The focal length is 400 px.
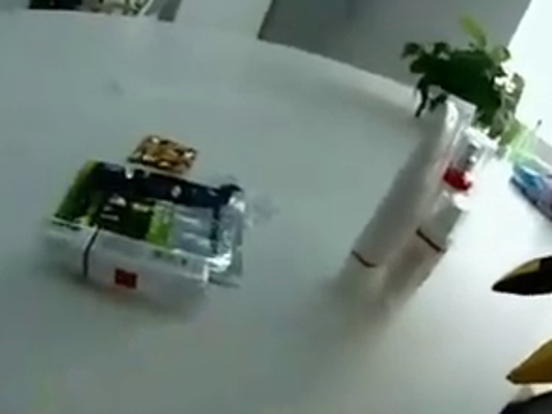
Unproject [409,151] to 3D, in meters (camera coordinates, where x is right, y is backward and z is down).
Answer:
(0.277, -0.796, -0.120)

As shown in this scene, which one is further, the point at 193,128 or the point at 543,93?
the point at 543,93

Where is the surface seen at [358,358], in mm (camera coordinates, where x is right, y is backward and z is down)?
(64, -283, 114)

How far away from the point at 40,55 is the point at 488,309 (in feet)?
2.525

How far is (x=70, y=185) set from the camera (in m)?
0.325

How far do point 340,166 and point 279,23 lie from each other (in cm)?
341.4

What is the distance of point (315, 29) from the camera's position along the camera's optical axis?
3.276 meters

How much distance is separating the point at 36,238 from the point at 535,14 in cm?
283.5

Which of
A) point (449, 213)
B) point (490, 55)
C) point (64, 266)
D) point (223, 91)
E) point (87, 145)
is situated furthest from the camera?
point (490, 55)

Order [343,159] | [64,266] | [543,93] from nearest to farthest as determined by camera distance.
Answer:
[64,266], [343,159], [543,93]

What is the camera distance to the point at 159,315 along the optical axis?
0.251 meters

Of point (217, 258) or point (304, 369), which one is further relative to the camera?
point (217, 258)

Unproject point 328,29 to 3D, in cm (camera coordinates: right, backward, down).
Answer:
(45.2, -319.1, -154.4)

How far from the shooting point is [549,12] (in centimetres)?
189.1

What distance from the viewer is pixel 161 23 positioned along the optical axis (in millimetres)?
1028

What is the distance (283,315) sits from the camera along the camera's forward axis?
0.293 metres

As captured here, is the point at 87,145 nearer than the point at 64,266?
No

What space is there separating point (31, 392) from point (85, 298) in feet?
0.258

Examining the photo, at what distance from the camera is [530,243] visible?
2.249ft

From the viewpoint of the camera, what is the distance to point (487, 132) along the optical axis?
1006 mm

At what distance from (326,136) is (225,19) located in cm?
255.2

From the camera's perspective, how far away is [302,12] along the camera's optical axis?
3337mm
